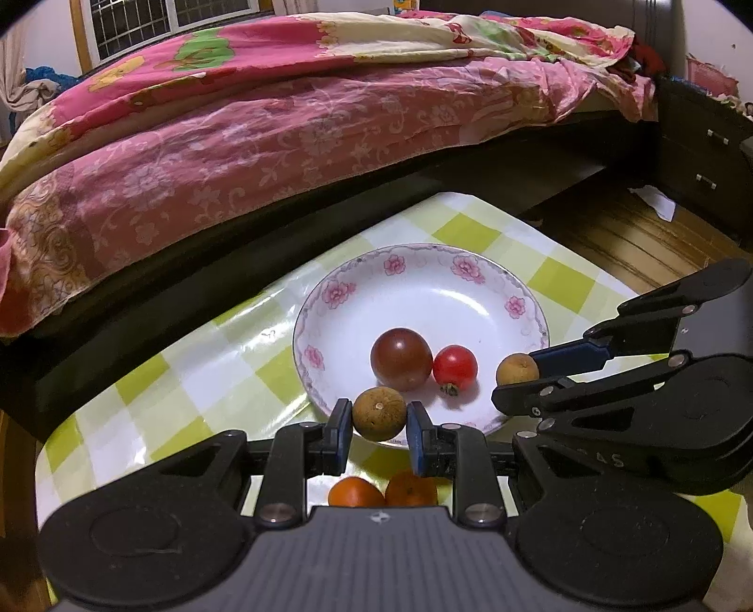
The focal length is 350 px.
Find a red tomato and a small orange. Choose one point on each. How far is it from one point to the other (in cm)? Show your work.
Red tomato: pixel (456, 368), depth ≈ 22.2 cm
Small orange: pixel (406, 489), depth ≈ 17.9 cm
Gap in the image plane ≈ 7.2 cm
Depth gap = 22.2 - 17.9 = 4.3 cm
Straight-line distance = sqrt(gap in the image plane^2 + depth gap^2) = sqrt(7.2^2 + 4.3^2) = 8.4 cm
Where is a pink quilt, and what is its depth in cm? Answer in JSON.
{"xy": [210, 126], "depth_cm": 24.1}
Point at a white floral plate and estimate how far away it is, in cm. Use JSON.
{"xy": [448, 294], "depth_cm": 29.3}
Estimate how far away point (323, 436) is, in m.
0.110
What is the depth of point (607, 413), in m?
0.098
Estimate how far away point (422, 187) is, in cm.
38.7
